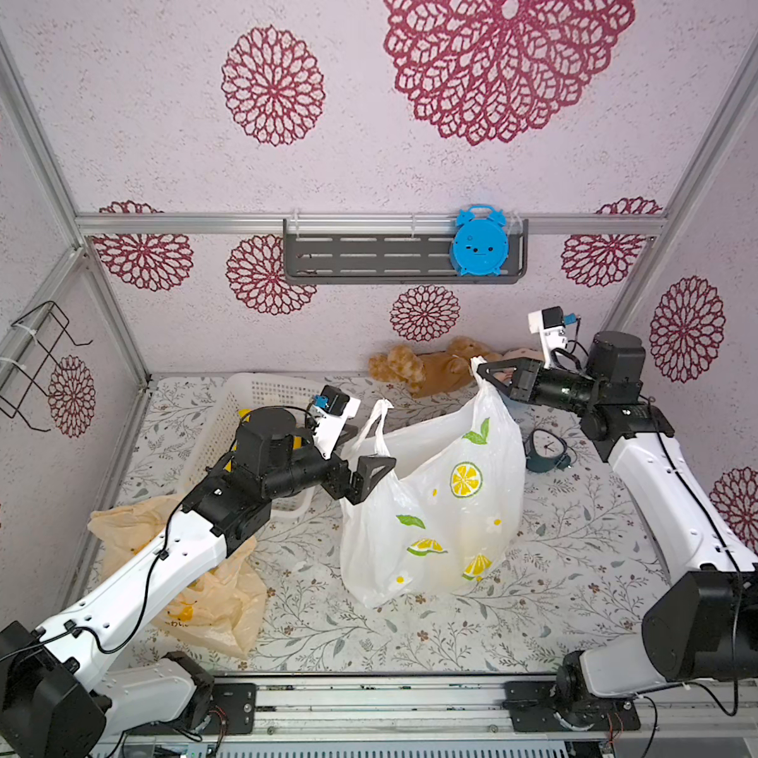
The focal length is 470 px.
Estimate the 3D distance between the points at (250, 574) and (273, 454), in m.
0.410
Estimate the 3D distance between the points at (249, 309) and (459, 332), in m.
0.526
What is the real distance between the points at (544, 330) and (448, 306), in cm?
46.5
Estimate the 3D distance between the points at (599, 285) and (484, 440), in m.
0.580
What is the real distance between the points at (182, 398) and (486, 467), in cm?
77.8
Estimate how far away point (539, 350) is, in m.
1.201
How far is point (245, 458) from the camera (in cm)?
55.1
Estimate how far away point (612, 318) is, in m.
1.130
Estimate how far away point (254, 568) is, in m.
0.909
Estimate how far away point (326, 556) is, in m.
0.921
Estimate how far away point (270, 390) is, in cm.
111.0
